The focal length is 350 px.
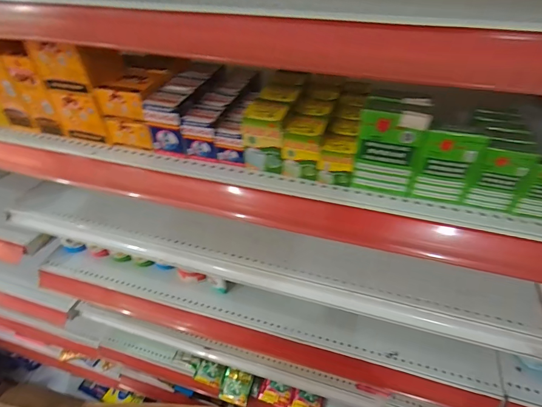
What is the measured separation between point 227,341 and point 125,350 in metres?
0.343

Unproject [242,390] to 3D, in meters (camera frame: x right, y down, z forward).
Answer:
(-0.069, 0.455, 0.855)

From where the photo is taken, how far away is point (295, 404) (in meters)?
0.826

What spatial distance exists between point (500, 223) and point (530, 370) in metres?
0.354

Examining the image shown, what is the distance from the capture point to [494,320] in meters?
0.459

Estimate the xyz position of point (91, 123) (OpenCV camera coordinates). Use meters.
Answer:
(-0.230, -0.104, 0.452)

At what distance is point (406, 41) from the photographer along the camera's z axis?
344 millimetres

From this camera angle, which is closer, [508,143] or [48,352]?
[508,143]

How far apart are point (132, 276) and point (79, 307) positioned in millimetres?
271

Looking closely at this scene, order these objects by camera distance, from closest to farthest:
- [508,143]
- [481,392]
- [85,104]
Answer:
[508,143] < [85,104] < [481,392]

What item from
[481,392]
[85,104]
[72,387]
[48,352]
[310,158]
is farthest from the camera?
[72,387]

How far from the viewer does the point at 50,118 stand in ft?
1.551

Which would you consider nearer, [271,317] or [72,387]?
[271,317]

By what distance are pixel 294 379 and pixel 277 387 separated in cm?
6.3

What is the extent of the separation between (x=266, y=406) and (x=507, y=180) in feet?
2.503

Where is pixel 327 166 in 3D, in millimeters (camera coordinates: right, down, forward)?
(61, -40, 383)

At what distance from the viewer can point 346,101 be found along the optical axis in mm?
430

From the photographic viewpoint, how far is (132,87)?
1.390ft

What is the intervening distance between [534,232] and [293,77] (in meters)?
0.316

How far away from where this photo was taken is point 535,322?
17.78 inches

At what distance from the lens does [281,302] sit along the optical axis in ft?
2.131

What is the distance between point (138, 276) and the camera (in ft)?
2.333

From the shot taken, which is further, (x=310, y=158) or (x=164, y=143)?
(x=164, y=143)
